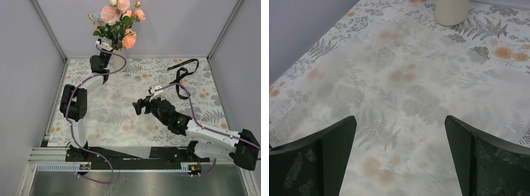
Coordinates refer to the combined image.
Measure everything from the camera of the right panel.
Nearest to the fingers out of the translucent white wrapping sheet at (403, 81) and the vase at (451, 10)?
The translucent white wrapping sheet is nearer.

